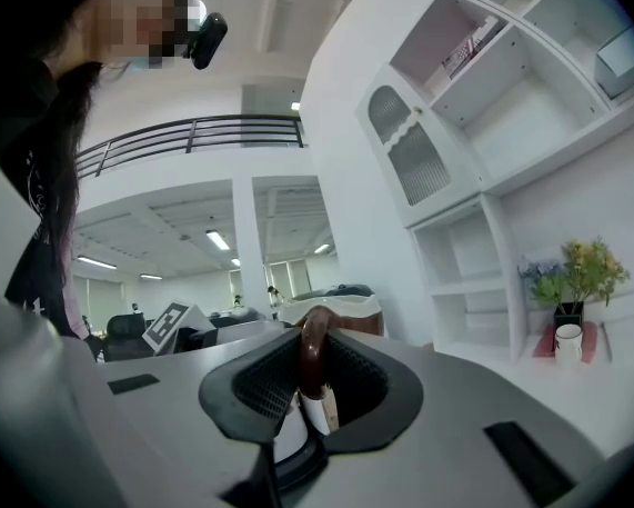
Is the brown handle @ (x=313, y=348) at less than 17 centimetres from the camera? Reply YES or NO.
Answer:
YES
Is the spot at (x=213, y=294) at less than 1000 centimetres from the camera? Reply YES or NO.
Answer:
YES
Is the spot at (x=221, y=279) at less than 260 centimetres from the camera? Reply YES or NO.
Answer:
NO
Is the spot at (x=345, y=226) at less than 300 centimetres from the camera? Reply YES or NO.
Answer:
YES
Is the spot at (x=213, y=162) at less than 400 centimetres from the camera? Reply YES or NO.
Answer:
YES
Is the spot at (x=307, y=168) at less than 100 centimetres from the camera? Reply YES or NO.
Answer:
NO
